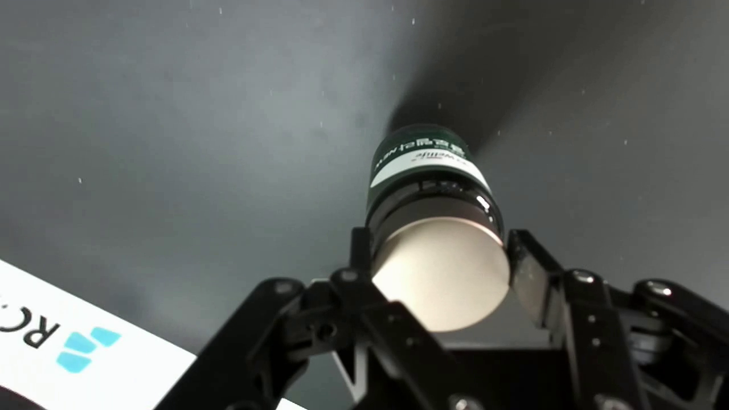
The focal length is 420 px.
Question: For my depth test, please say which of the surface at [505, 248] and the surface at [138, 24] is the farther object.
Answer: The surface at [138, 24]

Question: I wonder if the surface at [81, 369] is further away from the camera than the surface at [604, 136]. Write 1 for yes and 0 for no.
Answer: 1

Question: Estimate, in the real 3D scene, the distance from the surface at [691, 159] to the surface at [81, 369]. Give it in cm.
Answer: Around 51.8 cm

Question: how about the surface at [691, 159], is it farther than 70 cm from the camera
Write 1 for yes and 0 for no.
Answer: 0

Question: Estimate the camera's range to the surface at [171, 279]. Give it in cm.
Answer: Around 37.5 cm

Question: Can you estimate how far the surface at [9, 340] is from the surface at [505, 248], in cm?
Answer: Around 42.5 cm

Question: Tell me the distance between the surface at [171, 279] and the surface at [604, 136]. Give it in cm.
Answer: Around 36.6 cm

